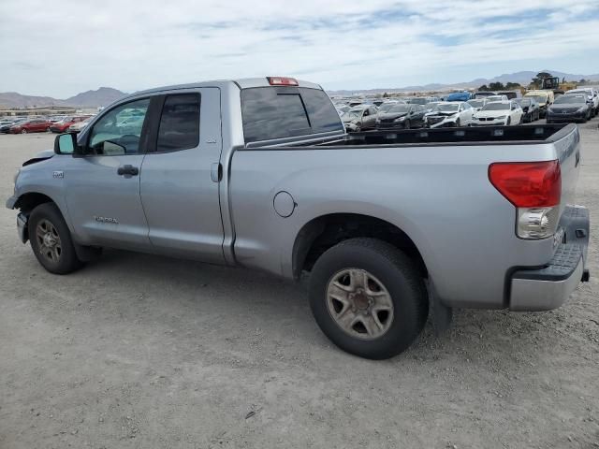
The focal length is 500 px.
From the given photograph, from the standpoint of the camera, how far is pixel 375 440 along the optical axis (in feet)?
8.61

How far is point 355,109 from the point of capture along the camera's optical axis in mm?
27359

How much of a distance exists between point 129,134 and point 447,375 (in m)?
3.29

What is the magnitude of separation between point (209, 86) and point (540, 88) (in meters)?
62.8

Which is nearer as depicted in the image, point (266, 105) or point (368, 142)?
point (266, 105)

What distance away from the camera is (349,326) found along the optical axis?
11.2 feet

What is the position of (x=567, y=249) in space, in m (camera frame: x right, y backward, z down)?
(1.67, -3.13, 0.15)

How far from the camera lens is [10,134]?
43.5 m

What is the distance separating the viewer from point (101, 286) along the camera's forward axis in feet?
16.5

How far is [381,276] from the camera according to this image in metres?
3.15

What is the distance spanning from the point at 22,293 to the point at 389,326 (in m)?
3.71

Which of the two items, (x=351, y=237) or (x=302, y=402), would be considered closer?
(x=302, y=402)

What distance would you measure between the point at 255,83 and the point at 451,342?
2520 mm

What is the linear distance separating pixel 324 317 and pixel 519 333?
146 cm

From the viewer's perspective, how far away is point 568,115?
25859mm

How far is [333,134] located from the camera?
4.95 metres

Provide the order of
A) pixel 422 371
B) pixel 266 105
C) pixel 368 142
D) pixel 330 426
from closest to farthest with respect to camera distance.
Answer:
pixel 330 426
pixel 422 371
pixel 266 105
pixel 368 142

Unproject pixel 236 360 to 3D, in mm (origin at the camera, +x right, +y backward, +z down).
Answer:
(-438, -3492, 943)

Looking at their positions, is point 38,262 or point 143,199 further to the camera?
point 38,262

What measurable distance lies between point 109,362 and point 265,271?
1.26m

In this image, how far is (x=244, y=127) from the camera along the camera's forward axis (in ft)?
12.8

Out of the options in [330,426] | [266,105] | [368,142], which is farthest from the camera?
[368,142]

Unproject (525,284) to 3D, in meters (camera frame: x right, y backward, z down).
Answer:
(1.24, -2.76, 0.33)
